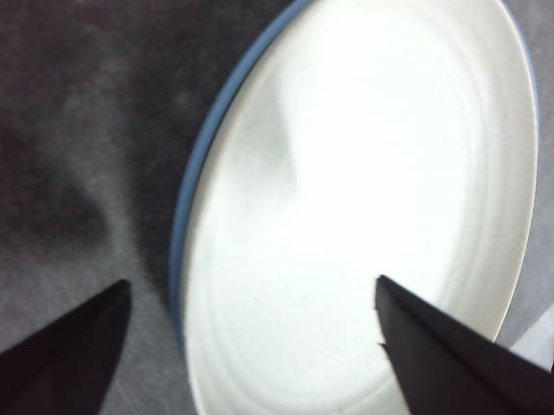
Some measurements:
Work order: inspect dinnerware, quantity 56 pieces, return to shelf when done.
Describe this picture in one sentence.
A white, shallow dish with a blue outer edge sits on a dark grey, mottled surface, with the dark, blurry tips of a gripper at the bottom of the view.
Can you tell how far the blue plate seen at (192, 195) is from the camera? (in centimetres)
Approximately 13.5 centimeters
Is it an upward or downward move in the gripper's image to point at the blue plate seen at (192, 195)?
Up
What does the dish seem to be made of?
Smooth plastic or glazed ceramic
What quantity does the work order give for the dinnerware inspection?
56 pieces
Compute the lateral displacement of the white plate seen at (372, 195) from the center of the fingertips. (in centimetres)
Right 4.9 centimeters
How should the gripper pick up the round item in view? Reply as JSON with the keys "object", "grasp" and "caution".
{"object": "white plate with a blue outer edge", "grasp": "close the fingers on the rim, one inside and one outside", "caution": "grip gently and keep it steady so it does not slip or get knocked"}
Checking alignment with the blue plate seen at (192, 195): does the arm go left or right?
Left
